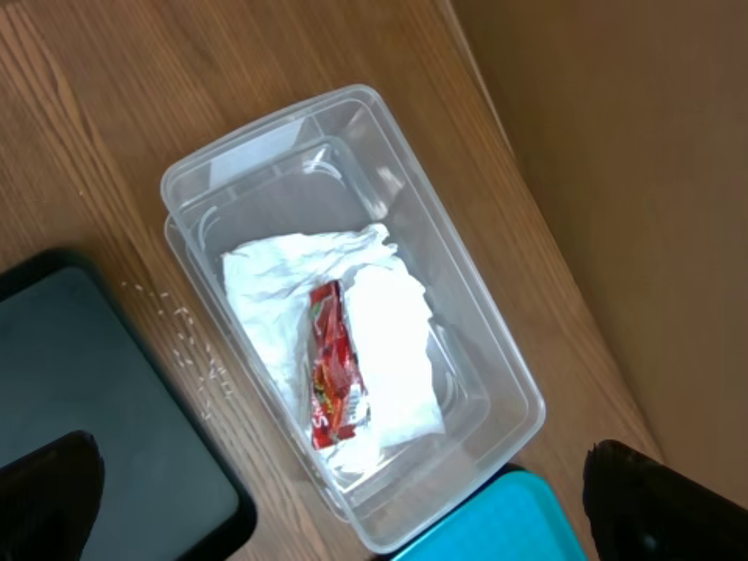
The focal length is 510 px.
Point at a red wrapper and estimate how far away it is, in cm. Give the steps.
Location: (338, 396)
Edge pixels: (335, 281), (341, 440)
Span in pixels = sqrt((341 - 335)^2 + (440 - 281)^2) = 159 px
True span: about 13.2 cm
Distance = focal length * true span / span in pixels = 510 * 13.2 / 159 = 42.3 cm
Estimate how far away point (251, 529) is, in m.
0.43
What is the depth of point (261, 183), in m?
0.46
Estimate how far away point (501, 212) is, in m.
0.55
